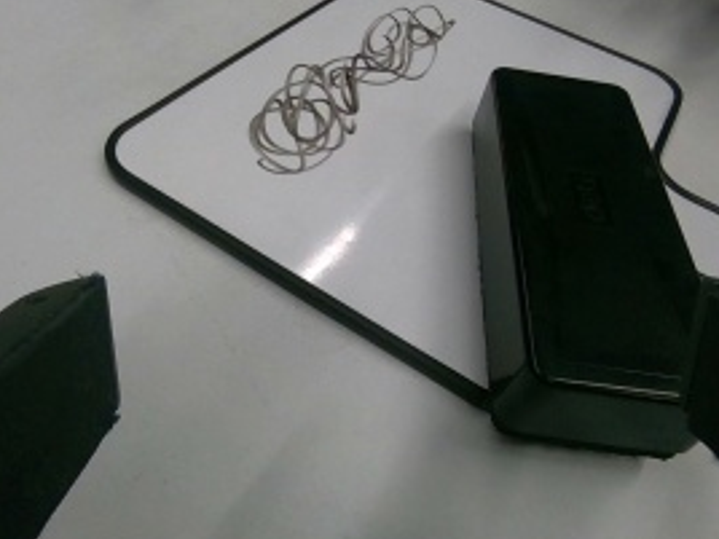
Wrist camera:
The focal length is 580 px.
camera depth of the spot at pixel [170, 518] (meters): 0.128
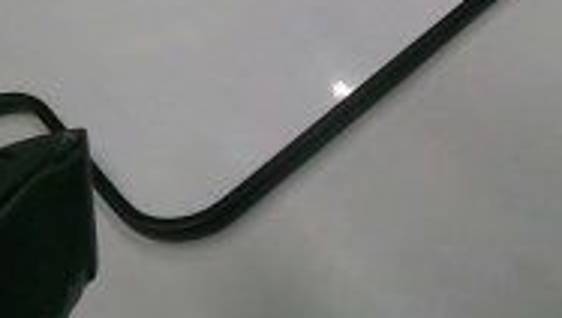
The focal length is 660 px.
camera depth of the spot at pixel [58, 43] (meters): 0.198
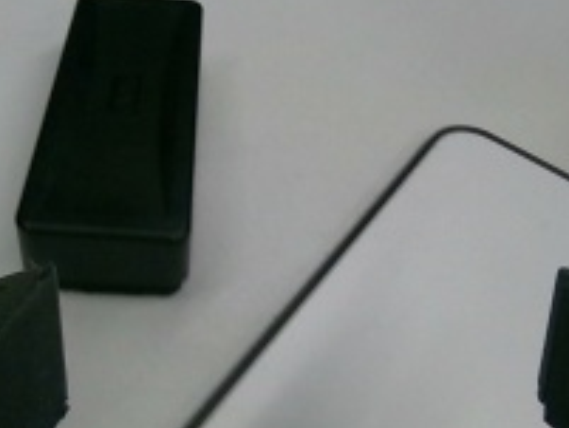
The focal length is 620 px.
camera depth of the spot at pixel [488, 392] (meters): 0.183
